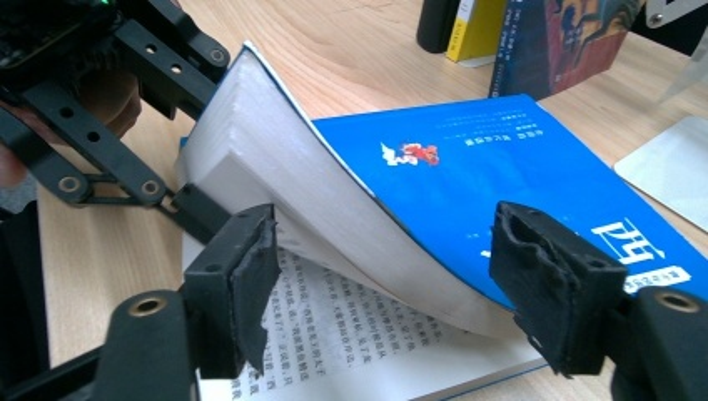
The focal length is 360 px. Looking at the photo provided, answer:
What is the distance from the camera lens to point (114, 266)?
0.625 ft

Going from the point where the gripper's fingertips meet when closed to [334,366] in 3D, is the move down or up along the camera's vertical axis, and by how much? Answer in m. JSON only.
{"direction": "down", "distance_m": 0.059}

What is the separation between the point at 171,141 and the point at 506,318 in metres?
0.24

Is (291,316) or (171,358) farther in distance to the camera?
(291,316)

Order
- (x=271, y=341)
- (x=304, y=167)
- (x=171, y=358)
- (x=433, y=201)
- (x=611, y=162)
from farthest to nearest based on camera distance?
(x=611, y=162) → (x=433, y=201) → (x=271, y=341) → (x=304, y=167) → (x=171, y=358)

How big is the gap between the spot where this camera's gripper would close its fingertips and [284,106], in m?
0.05

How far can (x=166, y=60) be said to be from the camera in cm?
14.9

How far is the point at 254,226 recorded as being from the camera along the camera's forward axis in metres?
0.08

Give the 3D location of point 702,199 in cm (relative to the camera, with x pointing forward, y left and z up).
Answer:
(24.5, -23.7, 0.1)

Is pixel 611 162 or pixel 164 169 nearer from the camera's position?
pixel 164 169

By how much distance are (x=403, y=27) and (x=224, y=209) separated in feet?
1.14

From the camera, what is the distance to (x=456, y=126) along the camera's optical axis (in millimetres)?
235

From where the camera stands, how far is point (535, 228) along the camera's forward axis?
3.19 inches

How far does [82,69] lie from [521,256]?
0.18 metres

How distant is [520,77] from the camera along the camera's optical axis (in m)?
0.29

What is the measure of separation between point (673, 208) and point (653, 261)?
105mm

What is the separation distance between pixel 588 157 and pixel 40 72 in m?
0.27

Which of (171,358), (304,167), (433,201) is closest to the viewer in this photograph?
(171,358)

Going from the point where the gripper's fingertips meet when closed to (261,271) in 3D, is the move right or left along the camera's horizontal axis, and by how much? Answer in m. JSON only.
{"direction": "left", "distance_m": 0.028}

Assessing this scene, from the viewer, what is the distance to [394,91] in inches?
12.48

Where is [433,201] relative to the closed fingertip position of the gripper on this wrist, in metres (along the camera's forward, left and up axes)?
(0.079, -0.033, 0.006)

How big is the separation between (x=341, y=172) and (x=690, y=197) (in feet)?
0.87

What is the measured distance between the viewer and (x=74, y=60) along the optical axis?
0.469ft

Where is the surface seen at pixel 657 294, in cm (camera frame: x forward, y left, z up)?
(6.2, -5.2, -1.6)

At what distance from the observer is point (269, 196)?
118 mm

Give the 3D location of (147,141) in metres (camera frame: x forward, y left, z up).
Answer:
(0.257, 0.146, 0.042)

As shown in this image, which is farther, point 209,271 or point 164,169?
point 164,169
